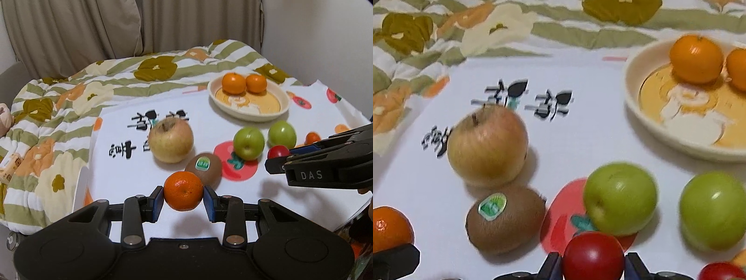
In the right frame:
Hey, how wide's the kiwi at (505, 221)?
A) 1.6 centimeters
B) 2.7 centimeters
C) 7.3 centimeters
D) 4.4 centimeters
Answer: D
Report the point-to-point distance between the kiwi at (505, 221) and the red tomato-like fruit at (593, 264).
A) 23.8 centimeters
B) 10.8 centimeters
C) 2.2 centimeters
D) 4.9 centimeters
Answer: B
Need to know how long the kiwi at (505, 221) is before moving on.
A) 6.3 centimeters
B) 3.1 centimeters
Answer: A
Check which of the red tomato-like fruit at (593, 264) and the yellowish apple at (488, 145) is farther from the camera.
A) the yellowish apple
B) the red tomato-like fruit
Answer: A
